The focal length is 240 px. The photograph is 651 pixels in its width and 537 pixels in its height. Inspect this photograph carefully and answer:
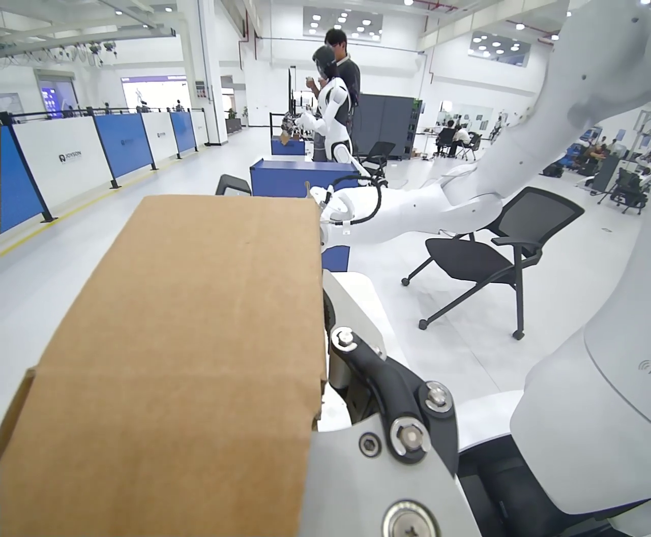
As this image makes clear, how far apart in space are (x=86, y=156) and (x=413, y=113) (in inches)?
249.09

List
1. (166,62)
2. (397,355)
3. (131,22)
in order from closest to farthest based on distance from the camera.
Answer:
(397,355)
(131,22)
(166,62)

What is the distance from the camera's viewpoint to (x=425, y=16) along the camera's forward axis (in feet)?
18.157

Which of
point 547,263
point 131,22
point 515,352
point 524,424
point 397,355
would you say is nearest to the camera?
point 524,424

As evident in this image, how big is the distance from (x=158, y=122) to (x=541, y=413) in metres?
6.562

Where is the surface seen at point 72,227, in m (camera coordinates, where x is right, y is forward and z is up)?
(-2.596, 2.437, 0.510)

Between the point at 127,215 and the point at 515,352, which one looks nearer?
the point at 515,352

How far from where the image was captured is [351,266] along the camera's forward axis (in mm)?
2010

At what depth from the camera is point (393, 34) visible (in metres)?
5.742

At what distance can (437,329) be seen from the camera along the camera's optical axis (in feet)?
4.789

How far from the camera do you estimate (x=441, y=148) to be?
5.860 metres

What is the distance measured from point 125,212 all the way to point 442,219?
11.537ft

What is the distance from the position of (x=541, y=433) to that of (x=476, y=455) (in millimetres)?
513

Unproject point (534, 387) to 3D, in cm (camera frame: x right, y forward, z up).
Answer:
(31.6, 33.2, -16.3)

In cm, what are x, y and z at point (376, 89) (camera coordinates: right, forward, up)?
(157.0, 615.8, 484.6)

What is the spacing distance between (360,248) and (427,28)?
723.3cm

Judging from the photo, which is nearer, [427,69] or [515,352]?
[515,352]

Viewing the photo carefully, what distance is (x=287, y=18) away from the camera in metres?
5.686

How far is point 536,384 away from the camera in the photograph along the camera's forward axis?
1.083ft

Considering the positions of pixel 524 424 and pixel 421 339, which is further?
pixel 421 339

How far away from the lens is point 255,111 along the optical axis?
22.329 feet

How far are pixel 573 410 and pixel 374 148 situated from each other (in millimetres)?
3881

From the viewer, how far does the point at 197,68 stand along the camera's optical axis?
5588 millimetres
